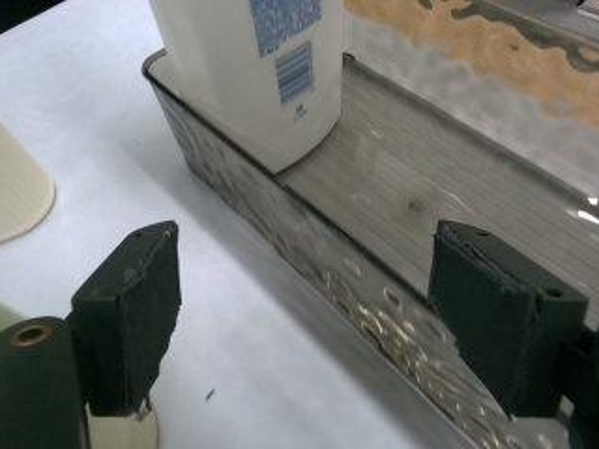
| the spot at pixel x=500, y=376 depth estimate (cm) | 7.7 |
| 3D dist the spot at pixel x=313, y=34 to the spot at pixel x=500, y=376 (cm) | 17.0 |
| measured distance the spot at pixel x=266, y=354 to the spot at pixel x=2, y=343 (cm) | 14.8 |
| depth to the spot at pixel x=2, y=343 (cm) | 6.1 |
| the spot at pixel x=266, y=354 depth value (cm) | 19.9 |
| the spot at pixel x=152, y=279 distance from lens (cm) | 7.8 |
